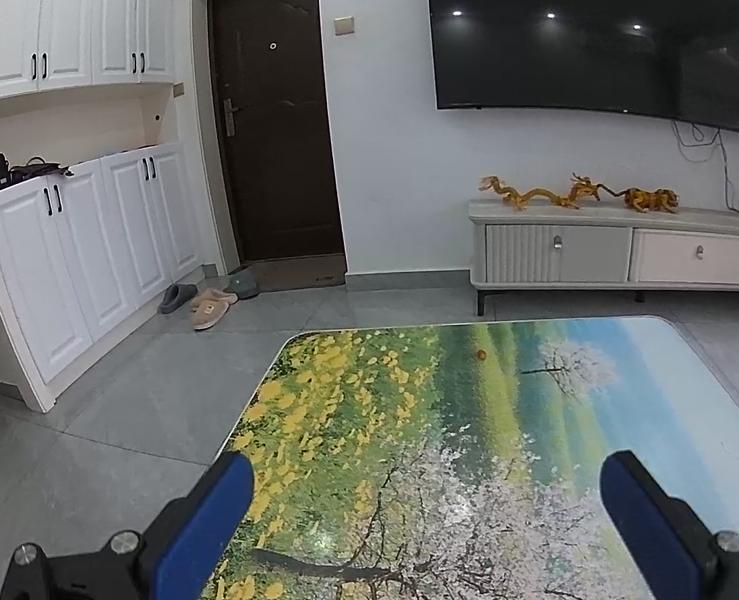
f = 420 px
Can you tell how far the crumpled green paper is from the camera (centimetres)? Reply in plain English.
The camera can't see the crumpled green paper from here.
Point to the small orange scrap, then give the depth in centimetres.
[481, 355], 50.8 centimeters
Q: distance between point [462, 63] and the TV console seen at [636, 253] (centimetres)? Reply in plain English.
It comes to 103.7 centimeters.
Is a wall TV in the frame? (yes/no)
yes
